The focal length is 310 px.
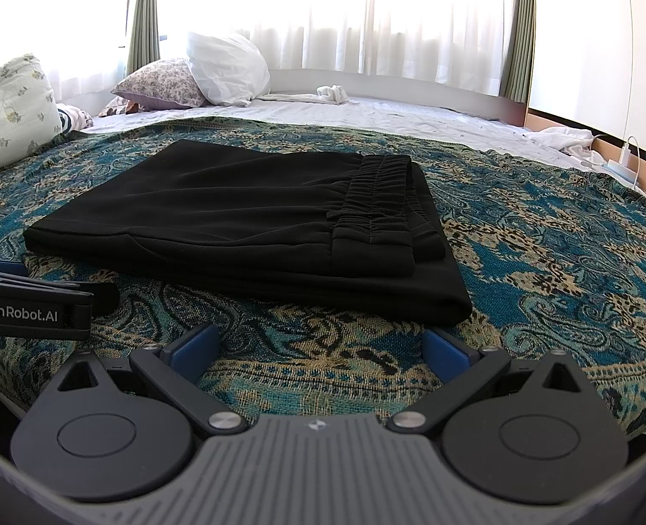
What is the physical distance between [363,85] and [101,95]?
152.2 centimetres

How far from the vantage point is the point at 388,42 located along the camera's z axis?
1.407m

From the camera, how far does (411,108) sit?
1.314 meters

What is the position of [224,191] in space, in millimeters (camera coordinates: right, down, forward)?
(-80, -57, 244)

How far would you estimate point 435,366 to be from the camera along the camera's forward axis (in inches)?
4.88

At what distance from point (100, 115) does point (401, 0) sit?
1.737 metres

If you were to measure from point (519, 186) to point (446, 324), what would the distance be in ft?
1.188

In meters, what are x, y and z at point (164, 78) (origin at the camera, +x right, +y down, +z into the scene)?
(-0.636, -0.732, 0.992)

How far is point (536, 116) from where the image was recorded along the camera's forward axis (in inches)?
49.90

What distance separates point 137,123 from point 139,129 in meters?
0.274

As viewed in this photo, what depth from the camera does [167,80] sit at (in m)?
0.995

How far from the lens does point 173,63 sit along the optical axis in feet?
3.384

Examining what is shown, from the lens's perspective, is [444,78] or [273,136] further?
[444,78]

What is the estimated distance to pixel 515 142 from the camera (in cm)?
80.4

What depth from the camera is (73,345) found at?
0.385 feet

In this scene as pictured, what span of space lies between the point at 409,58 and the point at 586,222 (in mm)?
1570

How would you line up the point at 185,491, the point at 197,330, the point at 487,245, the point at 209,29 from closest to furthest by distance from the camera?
the point at 185,491, the point at 197,330, the point at 487,245, the point at 209,29

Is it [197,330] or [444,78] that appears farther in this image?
[444,78]

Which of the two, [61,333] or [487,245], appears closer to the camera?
[61,333]

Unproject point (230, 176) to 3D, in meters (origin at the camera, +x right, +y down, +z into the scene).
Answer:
(-0.088, -0.082, 0.286)

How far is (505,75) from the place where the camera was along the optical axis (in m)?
1.384

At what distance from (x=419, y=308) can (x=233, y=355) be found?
95 millimetres

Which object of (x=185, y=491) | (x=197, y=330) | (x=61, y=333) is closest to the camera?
(x=185, y=491)
